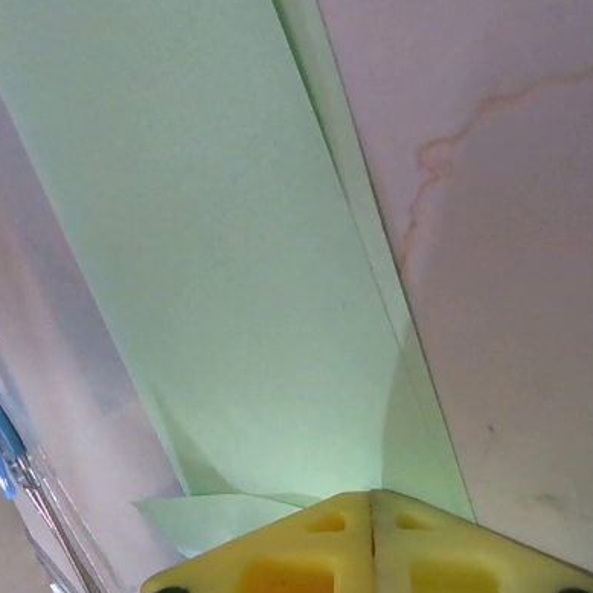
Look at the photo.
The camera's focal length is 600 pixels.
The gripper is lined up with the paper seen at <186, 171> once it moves 3 centimetres to the left and 5 centimetres up.
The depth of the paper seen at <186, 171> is 9 centimetres.
